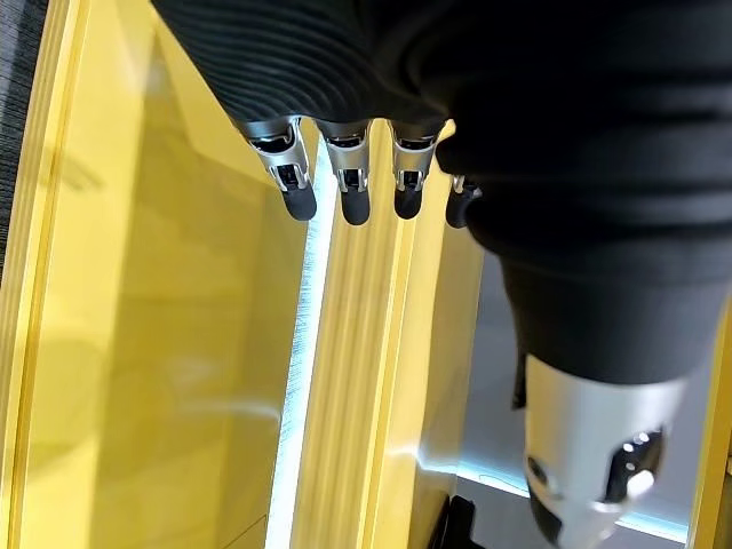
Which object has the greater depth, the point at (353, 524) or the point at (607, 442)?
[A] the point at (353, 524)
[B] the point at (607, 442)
A

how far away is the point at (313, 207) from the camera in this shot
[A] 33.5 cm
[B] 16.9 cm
B

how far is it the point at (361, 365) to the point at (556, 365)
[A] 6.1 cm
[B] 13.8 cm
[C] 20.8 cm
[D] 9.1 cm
B

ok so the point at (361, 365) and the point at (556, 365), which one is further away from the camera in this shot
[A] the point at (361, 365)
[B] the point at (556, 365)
A

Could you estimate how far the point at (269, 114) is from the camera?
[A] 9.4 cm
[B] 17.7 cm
A

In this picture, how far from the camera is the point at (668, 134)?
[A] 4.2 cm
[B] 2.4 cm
A

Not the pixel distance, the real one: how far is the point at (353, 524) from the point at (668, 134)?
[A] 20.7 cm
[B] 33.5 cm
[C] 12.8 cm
A

